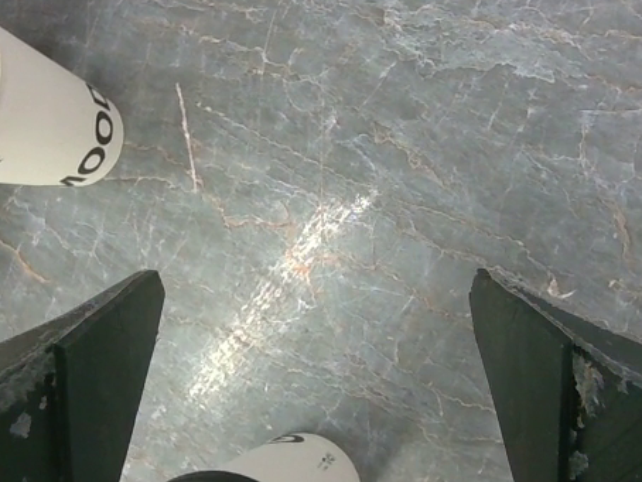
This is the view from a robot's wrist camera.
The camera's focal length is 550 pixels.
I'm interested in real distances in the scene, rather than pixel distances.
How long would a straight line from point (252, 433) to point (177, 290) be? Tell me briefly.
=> About 0.091m.
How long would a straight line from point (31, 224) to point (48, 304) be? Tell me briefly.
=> About 0.054m.
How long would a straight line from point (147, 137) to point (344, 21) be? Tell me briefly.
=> About 0.138m.
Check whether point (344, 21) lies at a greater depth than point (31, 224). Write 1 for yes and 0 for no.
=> 0
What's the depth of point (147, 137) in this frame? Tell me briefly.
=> Somewhere near 0.337m.
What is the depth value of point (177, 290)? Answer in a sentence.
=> It's roughly 0.326m from the lens.
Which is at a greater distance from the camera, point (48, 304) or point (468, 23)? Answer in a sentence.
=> Point (48, 304) is farther.
